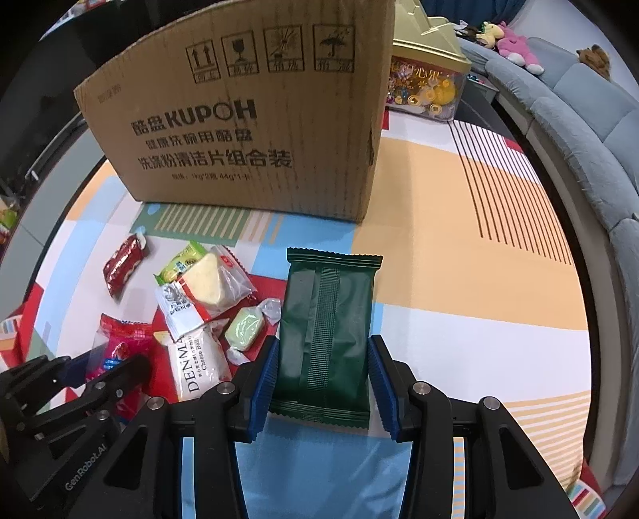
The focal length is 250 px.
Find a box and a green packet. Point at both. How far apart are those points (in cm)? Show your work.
Box: at (247, 103), depth ≈ 9.8 cm
Green packet: at (322, 373), depth ≈ 10.7 cm
Offset in the image plane ≈ 13.8 cm
Depth offset = 10.7 − 9.8 = 0.9 cm
Distance = √(offset in the image plane² + depth offset²) = √(13.8² + 0.9²) = 13.8 cm
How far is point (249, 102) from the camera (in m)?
0.098
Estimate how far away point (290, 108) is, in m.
0.099
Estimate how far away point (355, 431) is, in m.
0.117
